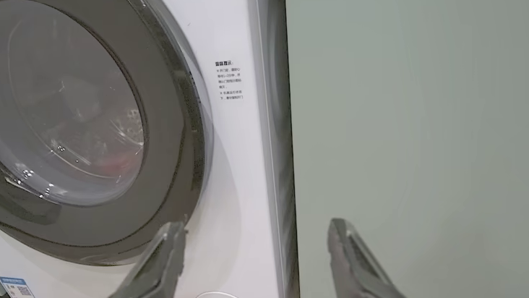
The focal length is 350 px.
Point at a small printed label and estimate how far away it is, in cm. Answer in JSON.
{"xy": [226, 69], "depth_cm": 42.9}
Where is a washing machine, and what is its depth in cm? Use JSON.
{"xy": [71, 35], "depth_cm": 45.9}
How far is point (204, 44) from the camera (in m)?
0.42
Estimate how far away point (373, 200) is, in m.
0.50
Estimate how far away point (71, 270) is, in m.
0.68
